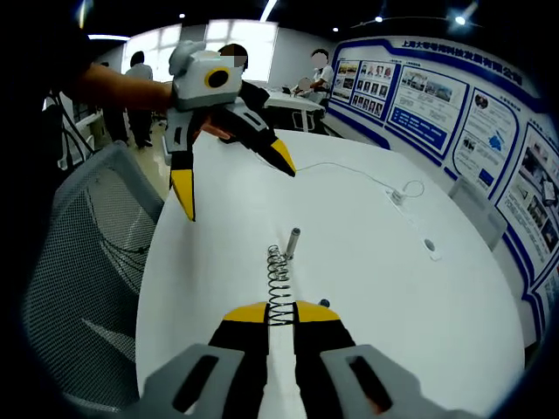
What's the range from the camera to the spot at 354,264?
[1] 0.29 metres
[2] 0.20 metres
[1] 0.29 metres
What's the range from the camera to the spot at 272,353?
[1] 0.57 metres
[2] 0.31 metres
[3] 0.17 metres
[3] 0.17 metres
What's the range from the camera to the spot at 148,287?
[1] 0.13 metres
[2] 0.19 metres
[2] 0.19 metres
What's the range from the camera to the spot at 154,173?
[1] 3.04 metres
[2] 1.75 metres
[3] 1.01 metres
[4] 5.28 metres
[2] 1.75 metres
